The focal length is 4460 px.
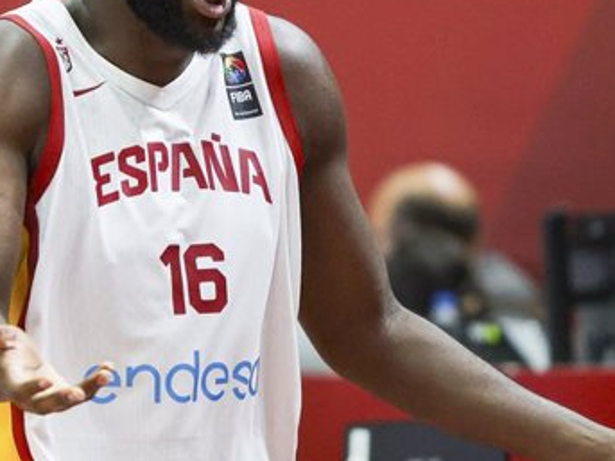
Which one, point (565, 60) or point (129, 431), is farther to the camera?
point (565, 60)

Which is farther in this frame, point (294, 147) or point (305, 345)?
point (305, 345)

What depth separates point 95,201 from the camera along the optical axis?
6.96 meters

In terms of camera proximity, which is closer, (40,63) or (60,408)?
(60,408)

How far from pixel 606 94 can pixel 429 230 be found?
6.32 ft

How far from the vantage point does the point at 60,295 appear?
22.8ft

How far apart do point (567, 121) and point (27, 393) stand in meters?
12.0

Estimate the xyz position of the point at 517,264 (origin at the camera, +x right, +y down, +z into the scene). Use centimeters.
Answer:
(84, 14, 1790)

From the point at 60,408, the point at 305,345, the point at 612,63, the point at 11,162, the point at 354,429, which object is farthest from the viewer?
the point at 612,63

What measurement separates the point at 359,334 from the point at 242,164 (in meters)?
0.49

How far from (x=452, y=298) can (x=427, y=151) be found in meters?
3.40

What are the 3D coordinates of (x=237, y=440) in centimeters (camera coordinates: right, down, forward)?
(-11, 34, 718)

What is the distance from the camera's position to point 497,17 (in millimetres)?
17863

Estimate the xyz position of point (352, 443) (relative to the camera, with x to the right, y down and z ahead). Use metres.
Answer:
(0.12, 0.57, 11.83)

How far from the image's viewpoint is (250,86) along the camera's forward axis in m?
7.43

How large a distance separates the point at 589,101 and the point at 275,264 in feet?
33.2

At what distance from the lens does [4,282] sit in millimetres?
6555

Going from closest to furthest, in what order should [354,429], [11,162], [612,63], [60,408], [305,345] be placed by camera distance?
1. [60,408]
2. [11,162]
3. [354,429]
4. [305,345]
5. [612,63]

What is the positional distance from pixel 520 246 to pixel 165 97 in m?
10.7

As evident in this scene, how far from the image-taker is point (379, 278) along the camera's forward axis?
761 cm

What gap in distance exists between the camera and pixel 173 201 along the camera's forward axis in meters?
7.05

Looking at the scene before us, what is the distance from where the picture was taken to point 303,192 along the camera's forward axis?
754 centimetres

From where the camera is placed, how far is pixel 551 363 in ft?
45.8
